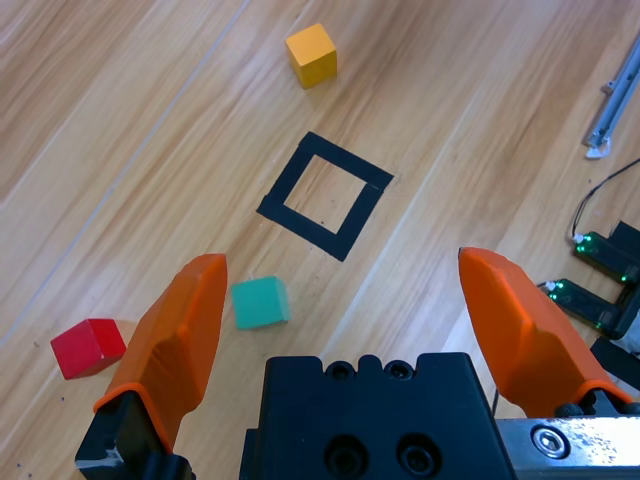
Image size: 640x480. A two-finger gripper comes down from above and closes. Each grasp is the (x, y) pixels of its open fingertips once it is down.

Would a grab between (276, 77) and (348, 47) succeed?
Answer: Yes

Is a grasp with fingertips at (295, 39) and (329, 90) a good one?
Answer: Yes

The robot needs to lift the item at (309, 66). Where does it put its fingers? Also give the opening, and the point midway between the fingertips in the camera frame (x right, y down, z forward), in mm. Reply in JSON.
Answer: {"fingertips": [[286, 77], [338, 50]], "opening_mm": 63, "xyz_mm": [-7, -193, 421]}

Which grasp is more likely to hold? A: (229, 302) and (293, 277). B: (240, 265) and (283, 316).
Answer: A

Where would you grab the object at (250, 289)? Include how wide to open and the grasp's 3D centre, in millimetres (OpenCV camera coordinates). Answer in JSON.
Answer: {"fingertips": [[233, 312], [297, 297]], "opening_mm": 63, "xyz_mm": [-50, 58, 369]}

